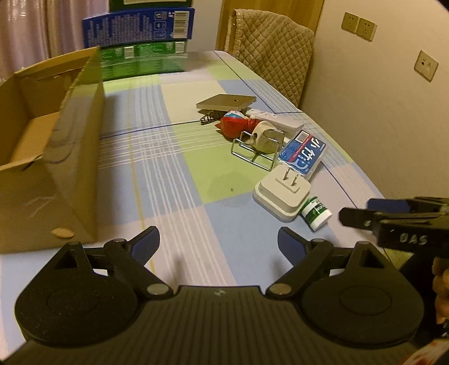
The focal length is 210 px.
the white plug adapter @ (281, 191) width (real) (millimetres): 58
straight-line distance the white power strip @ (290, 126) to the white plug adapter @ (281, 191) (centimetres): 13.6
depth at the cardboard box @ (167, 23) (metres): 0.398
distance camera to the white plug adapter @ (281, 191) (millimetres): 245
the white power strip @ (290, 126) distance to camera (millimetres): 323
